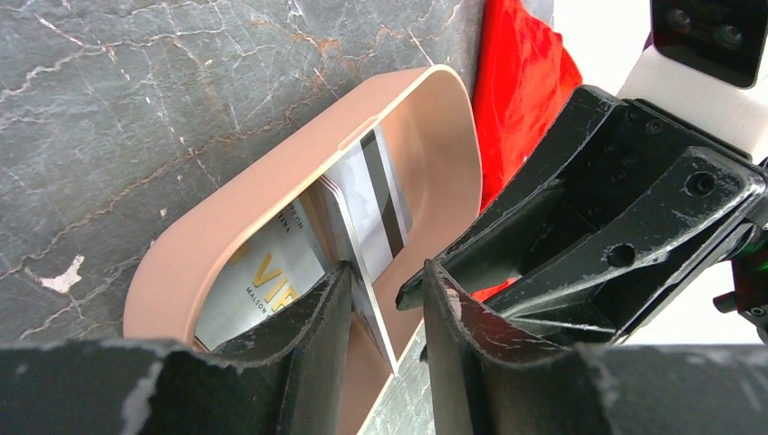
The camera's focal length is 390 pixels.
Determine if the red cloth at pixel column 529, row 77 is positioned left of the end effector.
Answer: no
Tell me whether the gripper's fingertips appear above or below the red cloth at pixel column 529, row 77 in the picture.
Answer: Below.
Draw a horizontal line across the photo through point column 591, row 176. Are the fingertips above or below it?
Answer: Below.
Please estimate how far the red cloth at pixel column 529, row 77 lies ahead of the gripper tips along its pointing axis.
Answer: About 0.27 metres.
